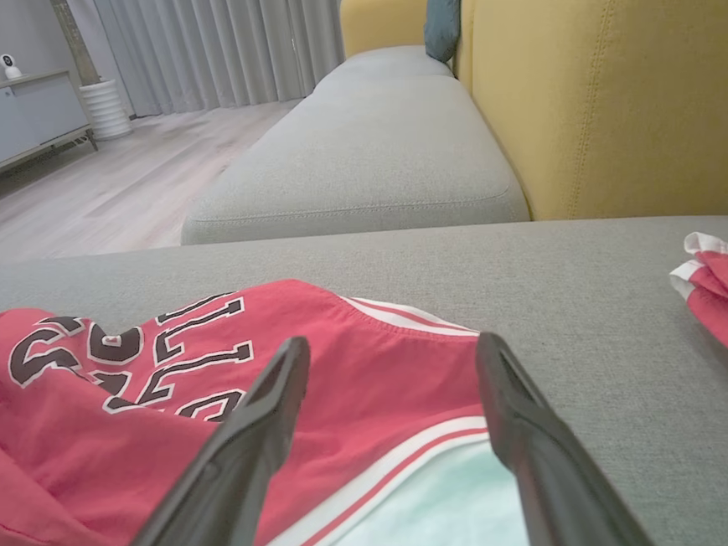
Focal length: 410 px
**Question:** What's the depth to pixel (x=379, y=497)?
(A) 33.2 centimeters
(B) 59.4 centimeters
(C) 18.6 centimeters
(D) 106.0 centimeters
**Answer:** (C) 18.6 centimeters

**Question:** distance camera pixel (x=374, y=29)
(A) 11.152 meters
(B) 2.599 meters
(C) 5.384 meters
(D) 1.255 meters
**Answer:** (B) 2.599 meters

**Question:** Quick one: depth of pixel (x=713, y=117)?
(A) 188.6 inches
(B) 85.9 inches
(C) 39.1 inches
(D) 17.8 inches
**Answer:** (D) 17.8 inches

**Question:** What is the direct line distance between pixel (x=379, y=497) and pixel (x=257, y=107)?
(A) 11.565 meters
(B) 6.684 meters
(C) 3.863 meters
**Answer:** (C) 3.863 meters

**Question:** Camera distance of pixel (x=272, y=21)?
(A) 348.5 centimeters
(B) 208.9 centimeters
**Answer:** (A) 348.5 centimeters

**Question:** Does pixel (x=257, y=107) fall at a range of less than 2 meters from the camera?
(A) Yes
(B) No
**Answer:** (B) No

